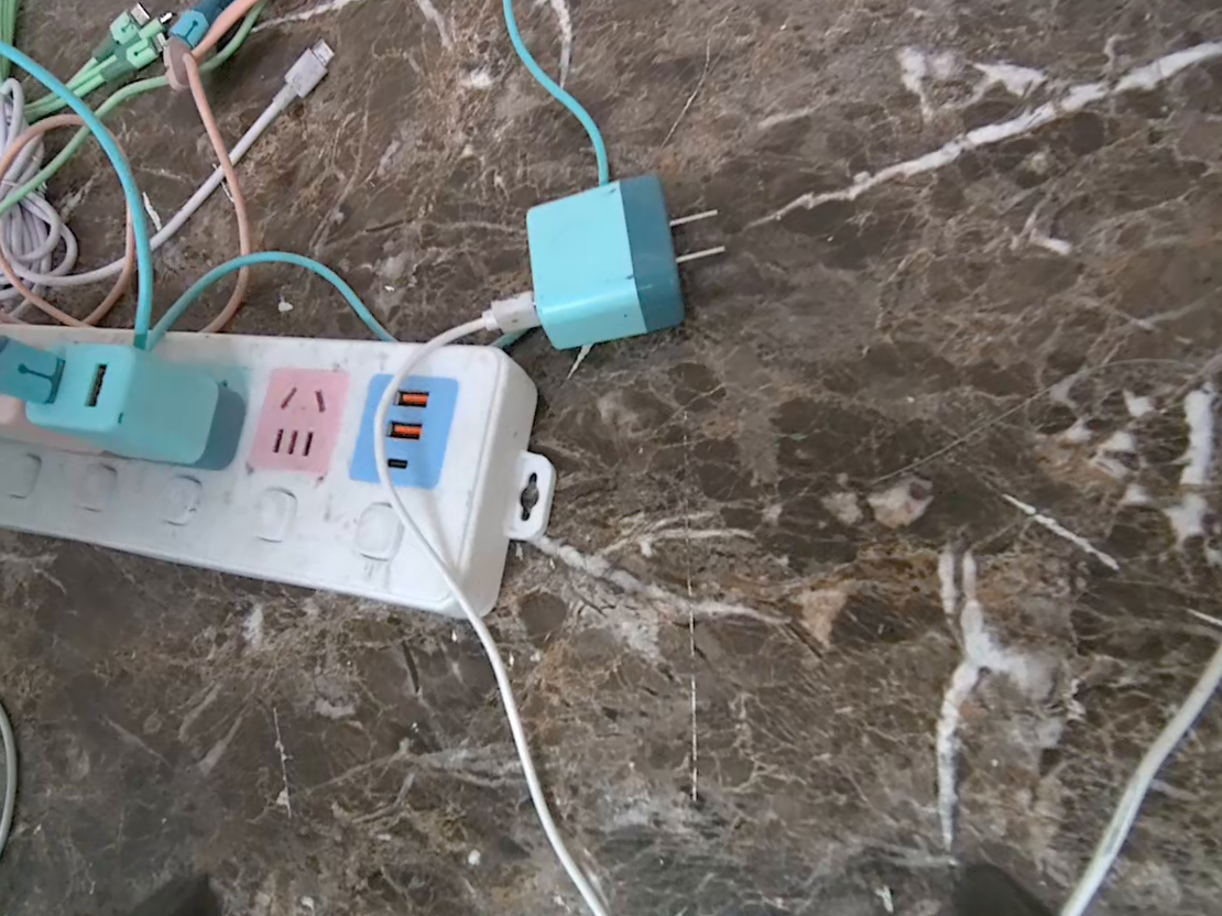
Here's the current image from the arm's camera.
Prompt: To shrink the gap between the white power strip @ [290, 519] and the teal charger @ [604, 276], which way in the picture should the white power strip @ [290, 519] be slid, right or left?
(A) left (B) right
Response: B

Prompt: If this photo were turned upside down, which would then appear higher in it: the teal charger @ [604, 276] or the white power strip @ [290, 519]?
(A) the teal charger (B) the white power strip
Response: B

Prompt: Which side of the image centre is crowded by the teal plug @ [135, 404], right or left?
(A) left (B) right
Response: A

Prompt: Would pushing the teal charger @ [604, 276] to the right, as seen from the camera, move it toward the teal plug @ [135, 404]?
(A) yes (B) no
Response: B

